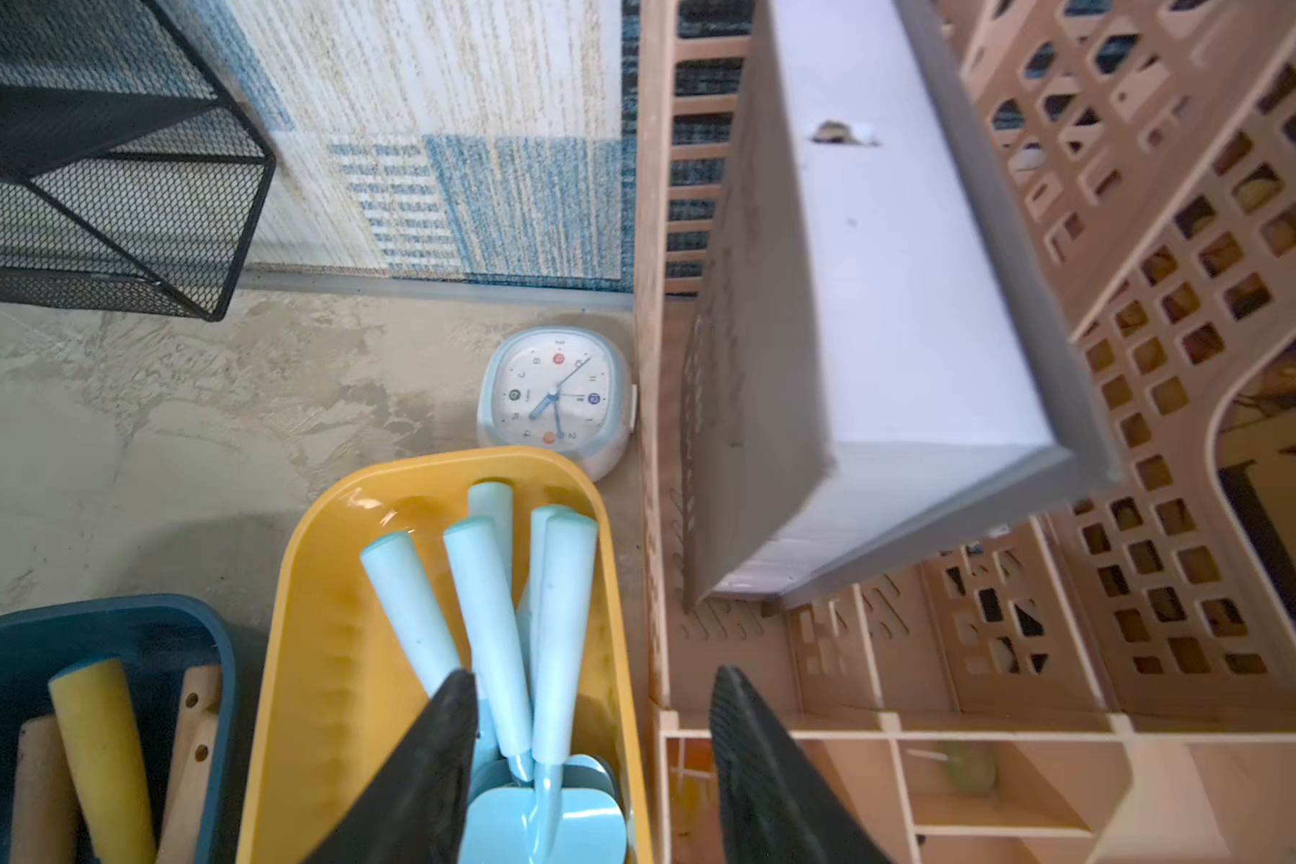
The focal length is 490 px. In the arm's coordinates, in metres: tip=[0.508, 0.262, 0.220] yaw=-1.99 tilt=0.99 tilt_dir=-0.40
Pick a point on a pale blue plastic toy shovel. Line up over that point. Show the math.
Pale blue plastic toy shovel: at (545, 825)
Where the gripper would land: (604, 728)
Offset right in the picture ~ -0.026 m
Offset up in the picture ~ -0.036 m
Picture right, in the arm's axes = (cos(yaw), sin(yaw)) = (cos(-1.99), sin(-1.99)) = (-0.407, -0.913)
Picture up, in the arm's axes = (-sin(yaw), cos(yaw)) = (0.913, -0.407)
Move = offset right * picture right + offset up * picture up = -0.026 * (-0.407, -0.913) + (-0.036) * (0.913, -0.407) = (-0.022, 0.038) m
Target = tip + move = (0.508, 0.262) + (-0.022, 0.038) = (0.486, 0.300) m
Length of the move = sqrt((-0.022)**2 + 0.038**2) = 0.044 m
Already lined up (within 0.02 m)? 0.044 >= 0.02, so no
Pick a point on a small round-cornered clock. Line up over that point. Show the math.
Small round-cornered clock: at (554, 390)
Where the gripper would land: (604, 728)
Offset right in the picture ~ -0.030 m
Offset up in the picture ~ 0.175 m
Picture right, in the arm's axes = (cos(yaw), sin(yaw)) = (cos(-1.99), sin(-1.99)) = (-0.407, -0.913)
Picture up, in the arm's axes = (-sin(yaw), cos(yaw)) = (0.913, -0.407)
Move = offset right * picture right + offset up * picture up = -0.030 * (-0.407, -0.913) + 0.175 * (0.913, -0.407) = (0.172, -0.044) m
Target = tip + move = (0.508, 0.262) + (0.172, -0.044) = (0.680, 0.218) m
Length of the move = sqrt(0.172**2 + (-0.044)**2) = 0.178 m
Already lined up (within 0.02 m)? 0.178 >= 0.02, so no
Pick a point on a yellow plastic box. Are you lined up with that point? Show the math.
Yellow plastic box: at (342, 701)
Where the gripper would land: (604, 728)
Offset right in the picture ~ -0.138 m
Offset up in the picture ~ 0.011 m
Picture right, in the arm's axes = (cos(yaw), sin(yaw)) = (cos(-1.99), sin(-1.99)) = (-0.407, -0.913)
Picture up, in the arm's axes = (-sin(yaw), cos(yaw)) = (0.913, -0.407)
Move = offset right * picture right + offset up * picture up = -0.138 * (-0.407, -0.913) + 0.011 * (0.913, -0.407) = (0.066, 0.122) m
Target = tip + move = (0.508, 0.262) + (0.066, 0.122) = (0.574, 0.384) m
Length of the move = sqrt(0.066**2 + 0.122**2) = 0.139 m
Lined up (within 0.02 m)? 0.139 >= 0.02, so no
